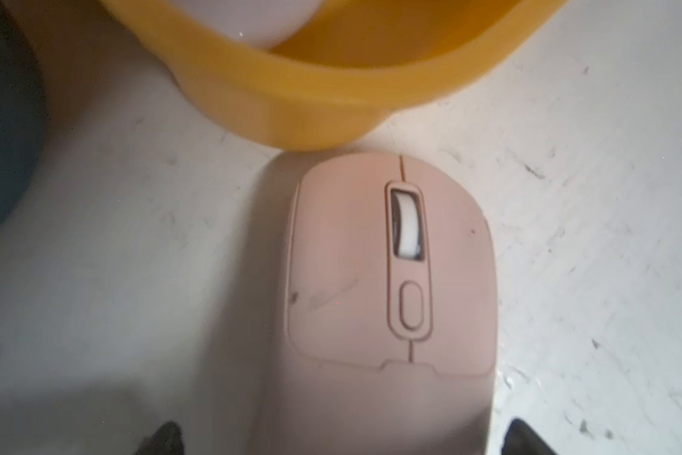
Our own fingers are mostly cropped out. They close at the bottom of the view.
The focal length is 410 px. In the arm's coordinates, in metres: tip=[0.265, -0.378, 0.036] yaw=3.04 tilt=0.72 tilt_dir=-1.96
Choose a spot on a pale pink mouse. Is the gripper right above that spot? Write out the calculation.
Pale pink mouse: at (385, 331)
Going straight down, the gripper lands at: (341, 438)
Gap right in the picture ~ 0.008 m
Gap up in the picture ~ 0.023 m
Picture right, in the arm's axes = (cos(yaw), sin(yaw)) = (cos(3.04), sin(3.04)) = (-0.995, 0.101)
Picture up, in the arm's axes = (-sin(yaw), cos(yaw)) = (-0.101, -0.995)
Move = gap right * picture right + gap up * picture up = 0.008 * (-0.995, 0.101) + 0.023 * (-0.101, -0.995) = (-0.010, -0.022) m
Goal = tip + move = (0.265, -0.378) + (-0.010, -0.022) = (0.255, -0.400) m
Distance to move = sqrt((-0.010)**2 + (-0.022)**2) = 0.024 m
Lined up (within 0.02 m)? 0.024 >= 0.02, so no
